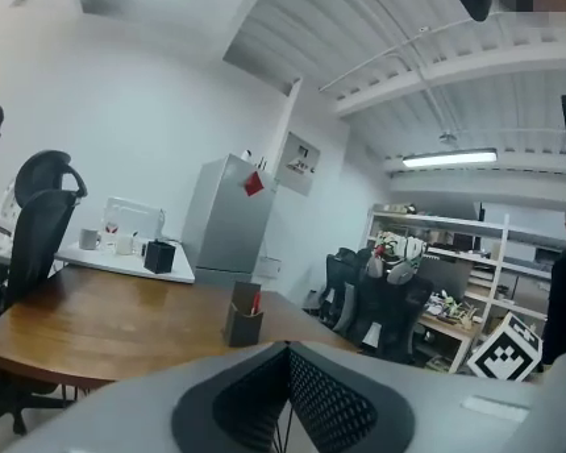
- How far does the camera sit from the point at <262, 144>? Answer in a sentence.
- The estimated depth of the point at <262, 144> from the camera is 2.17 meters.
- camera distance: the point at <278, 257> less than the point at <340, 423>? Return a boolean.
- False
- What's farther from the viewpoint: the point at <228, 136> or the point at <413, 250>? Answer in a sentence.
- Between the point at <228, 136> and the point at <413, 250>, the greater distance from the camera belongs to the point at <228, 136>.
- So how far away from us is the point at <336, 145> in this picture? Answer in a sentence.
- The picture puts the point at <336, 145> at a depth of 2.55 meters.
